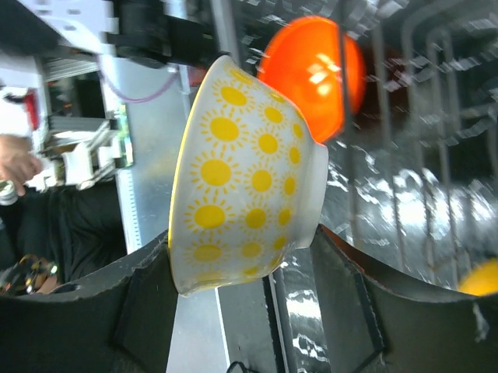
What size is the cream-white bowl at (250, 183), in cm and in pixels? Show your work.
Actual size: about 8.5 cm
Opposite edges: (229, 284), (269, 88)
Size in pixels = sqrt((269 - 229)^2 + (284 - 88)^2) = 200 px
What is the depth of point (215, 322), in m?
0.540
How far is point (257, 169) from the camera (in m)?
0.110
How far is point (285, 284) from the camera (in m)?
0.400
